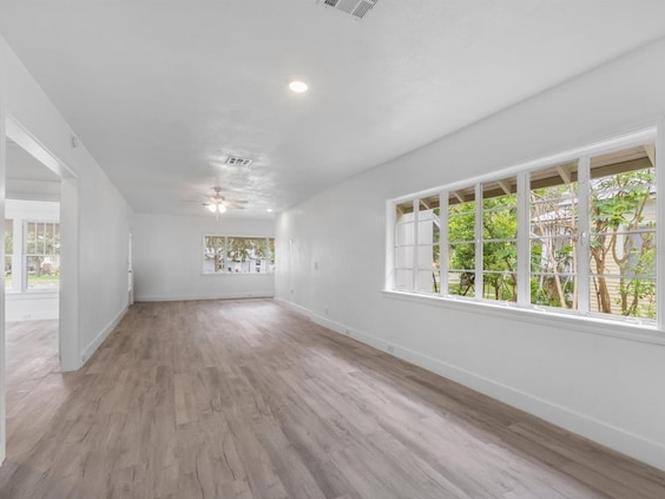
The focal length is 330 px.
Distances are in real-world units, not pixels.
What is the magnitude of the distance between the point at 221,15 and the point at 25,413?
3.39 meters

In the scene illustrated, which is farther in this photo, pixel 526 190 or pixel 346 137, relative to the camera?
pixel 346 137

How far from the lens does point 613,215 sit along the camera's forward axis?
2.56 m

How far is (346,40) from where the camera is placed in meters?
2.12

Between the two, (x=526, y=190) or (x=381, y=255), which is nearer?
(x=526, y=190)

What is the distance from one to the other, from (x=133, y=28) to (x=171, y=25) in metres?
0.24

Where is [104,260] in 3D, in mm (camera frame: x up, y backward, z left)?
(-170, -5100, 3660)

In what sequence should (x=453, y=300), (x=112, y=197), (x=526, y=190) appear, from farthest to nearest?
(x=112, y=197) > (x=453, y=300) > (x=526, y=190)

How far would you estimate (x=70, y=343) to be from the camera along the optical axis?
3613 millimetres

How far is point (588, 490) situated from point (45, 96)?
474cm

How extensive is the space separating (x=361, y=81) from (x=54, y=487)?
3.31m

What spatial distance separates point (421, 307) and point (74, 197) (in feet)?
14.1

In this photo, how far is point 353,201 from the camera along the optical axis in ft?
18.4

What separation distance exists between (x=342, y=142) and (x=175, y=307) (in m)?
6.88

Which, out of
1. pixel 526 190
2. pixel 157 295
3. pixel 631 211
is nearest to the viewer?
pixel 631 211

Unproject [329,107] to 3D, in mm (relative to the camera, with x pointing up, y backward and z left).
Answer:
(1311, -3051, 35)

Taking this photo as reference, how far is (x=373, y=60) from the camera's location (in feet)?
7.67

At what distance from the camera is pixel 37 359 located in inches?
158

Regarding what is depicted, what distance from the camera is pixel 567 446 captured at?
2.37 metres

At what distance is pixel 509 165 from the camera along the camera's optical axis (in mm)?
3100

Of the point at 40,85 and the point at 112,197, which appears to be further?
the point at 112,197

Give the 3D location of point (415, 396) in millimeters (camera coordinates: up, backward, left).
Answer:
(-1389, -3134, -774)

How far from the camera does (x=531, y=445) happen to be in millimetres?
2370
